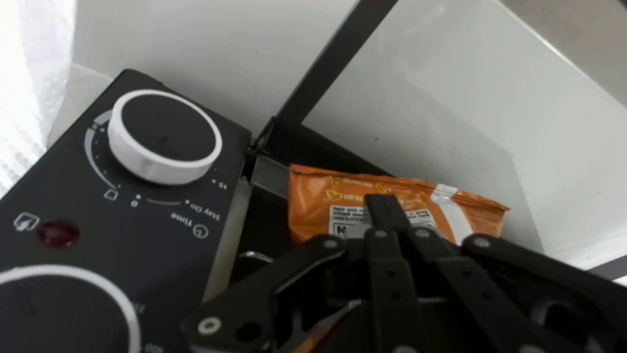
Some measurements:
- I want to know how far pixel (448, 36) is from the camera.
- 152 mm
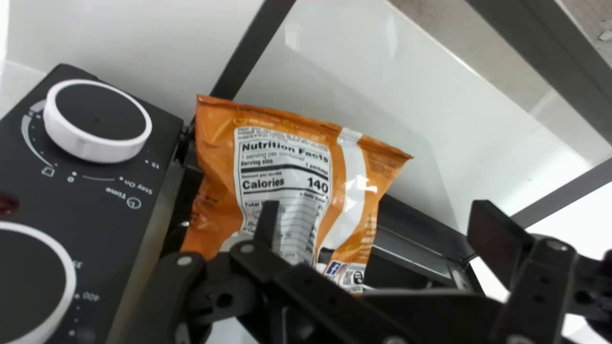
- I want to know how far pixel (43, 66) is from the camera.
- 212 mm
